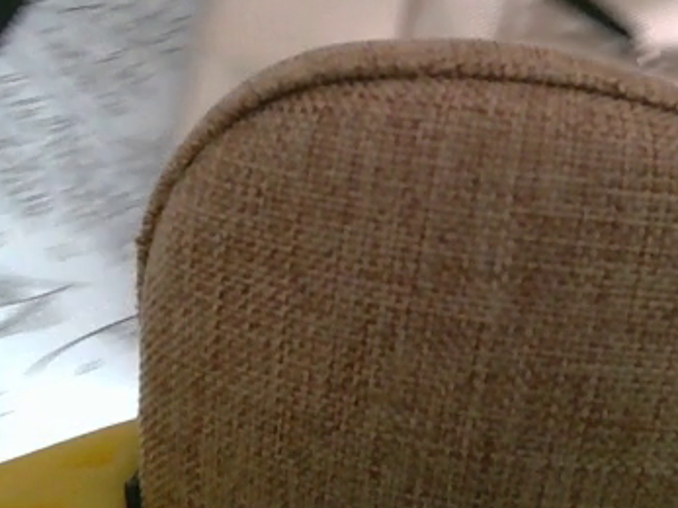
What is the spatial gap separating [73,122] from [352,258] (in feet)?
0.600

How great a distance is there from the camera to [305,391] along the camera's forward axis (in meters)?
0.062

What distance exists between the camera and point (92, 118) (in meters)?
0.222

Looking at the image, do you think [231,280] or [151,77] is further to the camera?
[151,77]

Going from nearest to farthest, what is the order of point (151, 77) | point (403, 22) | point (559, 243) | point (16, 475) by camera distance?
point (559, 243) < point (16, 475) < point (403, 22) < point (151, 77)

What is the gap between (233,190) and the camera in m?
0.061

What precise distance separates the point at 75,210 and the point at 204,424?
17.2cm

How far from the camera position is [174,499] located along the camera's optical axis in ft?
0.228

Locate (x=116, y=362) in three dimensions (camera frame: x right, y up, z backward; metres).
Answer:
(-0.064, -0.031, -0.232)

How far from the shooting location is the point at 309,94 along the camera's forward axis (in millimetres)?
60

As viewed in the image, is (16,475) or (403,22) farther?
(403,22)

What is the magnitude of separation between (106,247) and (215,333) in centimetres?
17.4

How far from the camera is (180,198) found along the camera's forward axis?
6.4 centimetres

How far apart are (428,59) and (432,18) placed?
0.489 ft

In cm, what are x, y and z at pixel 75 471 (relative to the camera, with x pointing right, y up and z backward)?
(-2.6, -2.1, -8.1)

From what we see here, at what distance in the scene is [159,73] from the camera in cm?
22.6

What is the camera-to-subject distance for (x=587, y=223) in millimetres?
56

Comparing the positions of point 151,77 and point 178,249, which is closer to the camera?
point 178,249

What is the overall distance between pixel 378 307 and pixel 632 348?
0.065 feet

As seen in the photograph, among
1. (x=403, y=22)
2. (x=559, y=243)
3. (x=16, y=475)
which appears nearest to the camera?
(x=559, y=243)

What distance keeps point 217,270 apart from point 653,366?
0.035m

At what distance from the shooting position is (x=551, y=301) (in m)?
0.057

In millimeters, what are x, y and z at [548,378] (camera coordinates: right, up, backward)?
(16, -10, -59)
